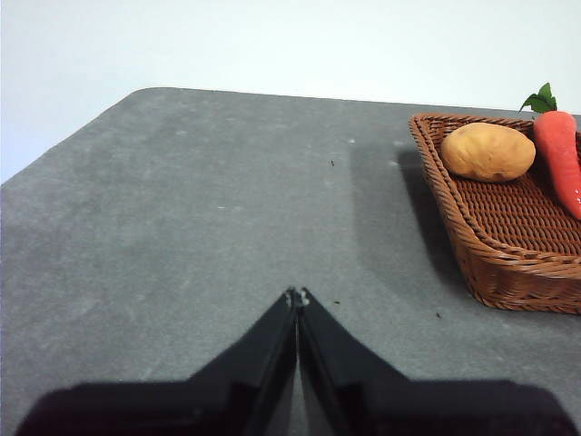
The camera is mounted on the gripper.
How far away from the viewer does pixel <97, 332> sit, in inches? 10.6 inches
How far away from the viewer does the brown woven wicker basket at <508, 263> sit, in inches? 10.0 inches
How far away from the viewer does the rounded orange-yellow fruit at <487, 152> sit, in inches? 16.8 inches
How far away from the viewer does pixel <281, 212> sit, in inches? 16.0 inches
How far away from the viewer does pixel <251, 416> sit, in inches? 2.7 inches
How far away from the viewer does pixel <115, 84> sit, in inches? 28.9 inches
